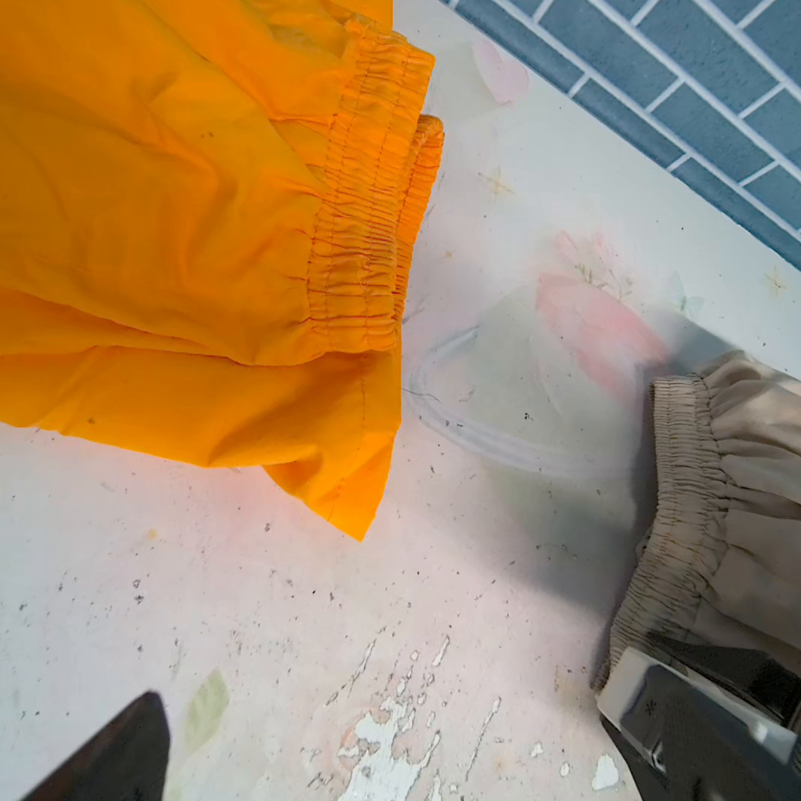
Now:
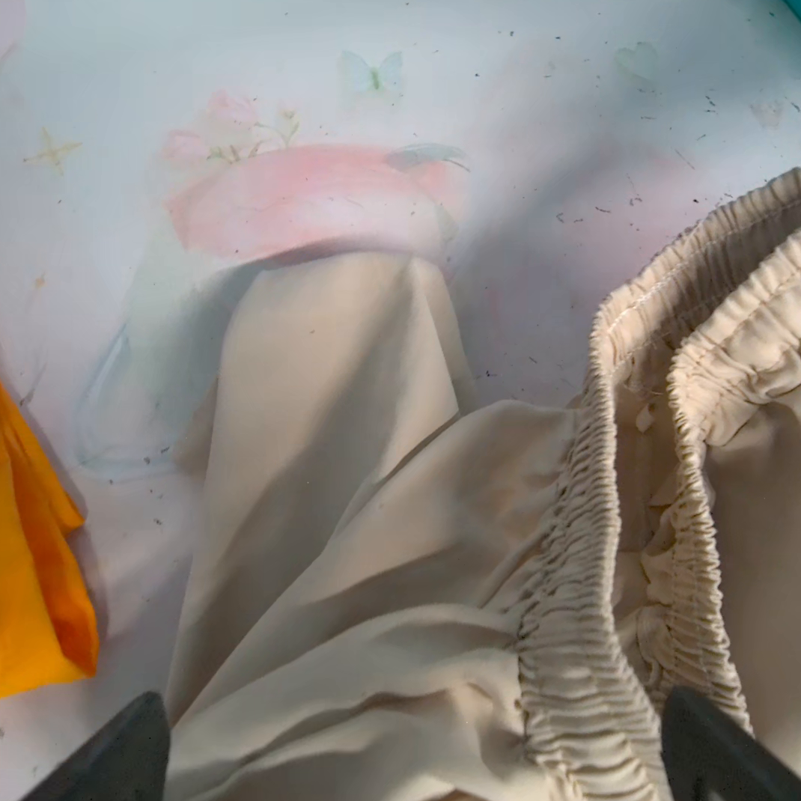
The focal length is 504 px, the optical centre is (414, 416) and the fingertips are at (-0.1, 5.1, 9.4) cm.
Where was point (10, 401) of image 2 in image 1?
[400, 315]
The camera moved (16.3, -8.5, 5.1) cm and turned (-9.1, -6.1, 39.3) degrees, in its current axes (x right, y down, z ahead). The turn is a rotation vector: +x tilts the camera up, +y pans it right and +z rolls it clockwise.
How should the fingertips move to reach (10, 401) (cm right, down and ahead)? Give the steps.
Same point in image 1: (400, 315)
Lens distortion: small
With the camera's turn undone = (400, 315) rotated by (9.1, 6.1, -39.3) degrees = (360, 251)
Parallax in x = 360 − 10 = 350 px
Pixels from centre = 360 − 414 = -54 px
Depth = (focal length × move right − pixels from centre × move ahead) ÷ parallax = (504 × 16.3 − (-54) × 5.1) ÷ 350 = (8215.2 − (-275.4)) ÷ 350 = 8490.6 ÷ 350 = 24.3 cm
Right of the camera = (x − centre x) × depth ÷ focal length = (10 − 414) × 24.3 ÷ 504 = -19.5 cm
Down from the camera = (y − centre y) × depth ÷ focal length = (401 − 416) × 24.3 ÷ 504 = -0.7 cm
From the fingertips = (right, down, depth) − fingertips = (-19.5, -0.7, 24.3) − (-0.1, 5.1, 9.4) = (-19.4, -5.8, 14.9) cm
Between the fingers? no
